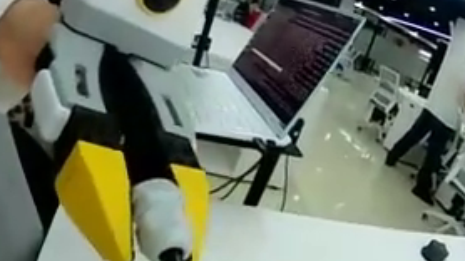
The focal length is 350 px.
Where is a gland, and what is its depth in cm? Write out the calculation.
Pixel: (158, 218)
Opposite edges: (134, 225), (187, 218)
Size in the image = sqrt((187 - 134)^2 + (225 - 218)^2) = 53 px
Real size ≈ 1.9 cm
Depth = focal length * real size / size in the image = 350 * 1.9 / 53 = 12.5 cm
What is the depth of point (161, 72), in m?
0.214
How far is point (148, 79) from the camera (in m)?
0.200
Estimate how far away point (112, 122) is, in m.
0.151
